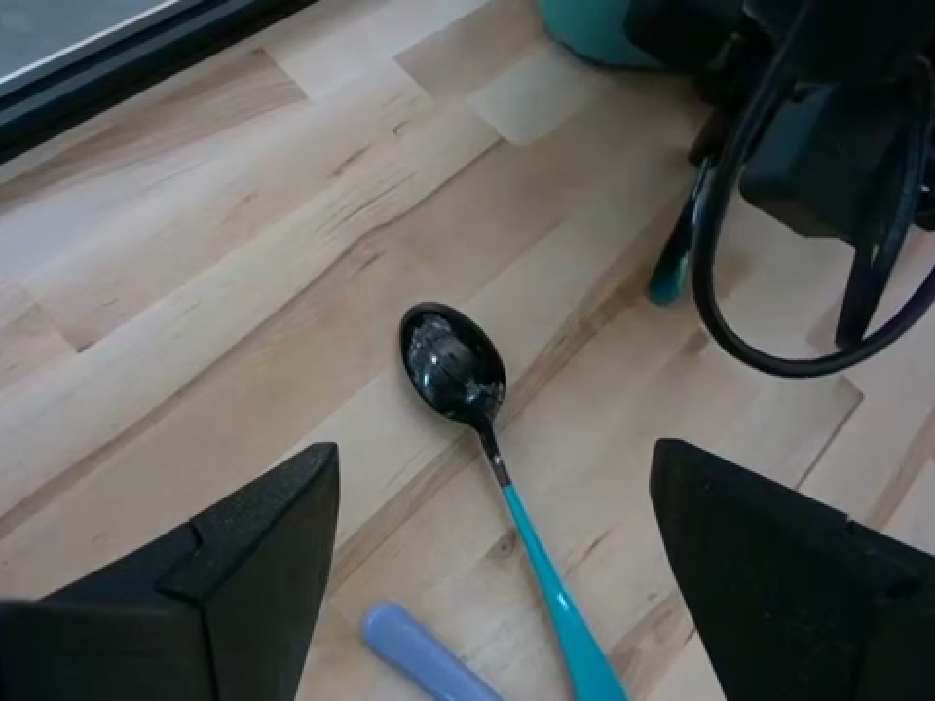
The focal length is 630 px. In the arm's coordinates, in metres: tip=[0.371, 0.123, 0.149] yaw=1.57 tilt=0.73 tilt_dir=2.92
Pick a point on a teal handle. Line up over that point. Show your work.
Teal handle: pixel (544, 567)
Spot straight below the gripper: (389, 541)
Gap right in the image: about 0.064 m
Gap up in the image: about -0.010 m
Image right, in the arm's axes = (cos(yaw), sin(yaw)) = (cos(1.57), sin(1.57)) = (0.001, 1.000)
Image up, in the arm's axes = (-sin(yaw), cos(yaw)) = (-1.000, 0.001)
Move = gap right * image right + gap up * image up = 0.064 * (0.001, 1.000) + (-0.010) * (-1.000, 0.001) = (0.010, 0.064) m
Goal = tip + move = (0.371, 0.123) + (0.010, 0.064) = (0.381, 0.187) m
Length of the move = sqrt(0.010^2 + 0.064^2) = 0.065 m
Lined up already (within 0.02 m)? 0.065 >= 0.02, so no
